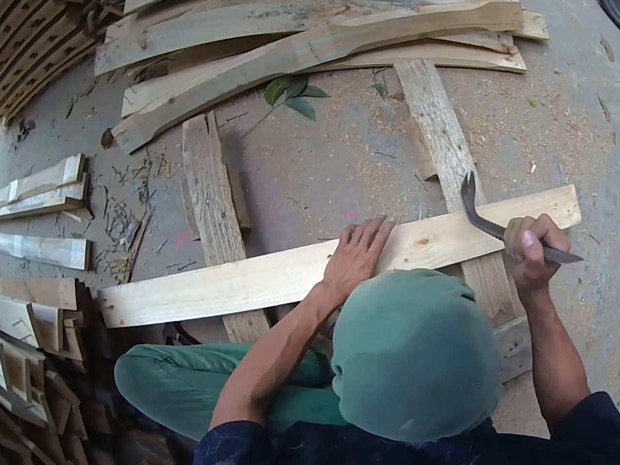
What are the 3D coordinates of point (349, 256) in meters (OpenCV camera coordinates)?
(0.067, 0.041, 0.500)

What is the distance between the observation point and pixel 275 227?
2.199 ft

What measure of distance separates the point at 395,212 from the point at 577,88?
82.6cm

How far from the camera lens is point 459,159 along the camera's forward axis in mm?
548

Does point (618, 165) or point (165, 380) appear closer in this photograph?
point (165, 380)

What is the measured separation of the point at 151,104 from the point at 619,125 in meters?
1.53

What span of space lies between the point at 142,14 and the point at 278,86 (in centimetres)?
54.6

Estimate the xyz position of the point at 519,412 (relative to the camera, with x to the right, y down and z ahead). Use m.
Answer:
(0.577, 0.540, 0.580)

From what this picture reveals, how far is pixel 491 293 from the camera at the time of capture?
530 mm

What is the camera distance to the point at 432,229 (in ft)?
1.72

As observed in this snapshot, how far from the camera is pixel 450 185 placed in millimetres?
548

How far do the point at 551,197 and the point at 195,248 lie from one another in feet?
2.80

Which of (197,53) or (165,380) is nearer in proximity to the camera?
(165,380)

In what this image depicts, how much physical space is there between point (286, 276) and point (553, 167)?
0.76 metres

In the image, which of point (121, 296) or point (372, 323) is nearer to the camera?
point (372, 323)

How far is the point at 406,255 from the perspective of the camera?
1.723ft

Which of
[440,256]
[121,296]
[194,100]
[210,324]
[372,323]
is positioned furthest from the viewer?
[210,324]

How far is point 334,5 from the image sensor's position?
22.46 inches

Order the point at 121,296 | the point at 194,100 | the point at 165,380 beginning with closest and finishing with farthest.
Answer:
the point at 165,380 < the point at 121,296 < the point at 194,100

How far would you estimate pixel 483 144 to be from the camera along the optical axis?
632mm

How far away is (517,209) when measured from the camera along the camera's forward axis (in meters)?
0.50

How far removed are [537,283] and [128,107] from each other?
101.1cm

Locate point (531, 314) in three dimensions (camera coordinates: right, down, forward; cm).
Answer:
(28.1, 11.0, 29.4)
